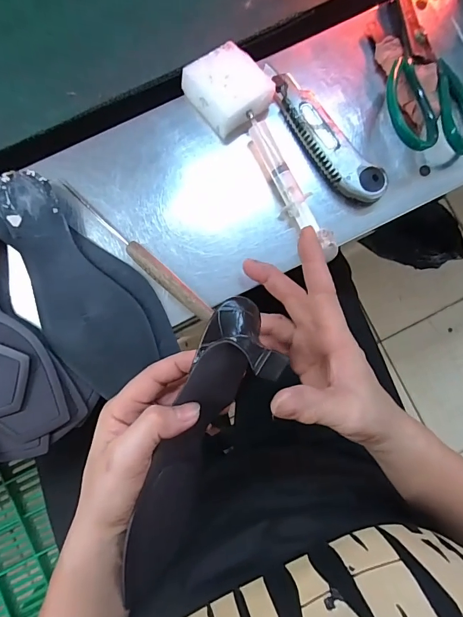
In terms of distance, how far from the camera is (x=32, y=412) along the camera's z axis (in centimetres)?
32.4

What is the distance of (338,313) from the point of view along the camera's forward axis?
0.275 metres

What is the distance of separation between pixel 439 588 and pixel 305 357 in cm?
16.4

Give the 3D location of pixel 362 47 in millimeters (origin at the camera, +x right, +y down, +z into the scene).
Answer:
(131, -262, 384)

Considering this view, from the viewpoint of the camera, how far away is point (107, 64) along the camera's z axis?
1.304ft

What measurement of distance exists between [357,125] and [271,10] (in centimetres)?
15.7

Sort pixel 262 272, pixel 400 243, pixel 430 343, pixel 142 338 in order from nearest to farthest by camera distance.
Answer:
pixel 262 272 → pixel 142 338 → pixel 400 243 → pixel 430 343

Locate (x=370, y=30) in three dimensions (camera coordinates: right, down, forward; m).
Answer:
(0.138, -0.276, 0.380)

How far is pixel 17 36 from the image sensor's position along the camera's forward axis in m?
0.390

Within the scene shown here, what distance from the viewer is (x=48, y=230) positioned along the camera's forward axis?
32.8 cm

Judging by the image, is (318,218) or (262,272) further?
(318,218)

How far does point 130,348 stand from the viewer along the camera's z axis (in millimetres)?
343

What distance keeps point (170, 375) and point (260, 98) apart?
0.847 ft

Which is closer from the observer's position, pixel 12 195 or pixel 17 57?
pixel 12 195

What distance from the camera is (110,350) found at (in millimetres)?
341

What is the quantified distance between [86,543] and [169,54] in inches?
17.57

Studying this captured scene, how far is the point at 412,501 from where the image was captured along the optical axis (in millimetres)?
309

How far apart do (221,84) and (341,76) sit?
125 mm

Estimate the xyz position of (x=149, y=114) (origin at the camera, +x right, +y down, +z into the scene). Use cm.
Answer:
(-8.0, -19.0, 37.6)

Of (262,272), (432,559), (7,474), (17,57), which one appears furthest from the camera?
(7,474)

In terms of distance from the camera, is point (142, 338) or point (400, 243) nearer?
point (142, 338)

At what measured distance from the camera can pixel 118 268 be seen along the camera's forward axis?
0.346 metres

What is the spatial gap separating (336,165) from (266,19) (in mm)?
189
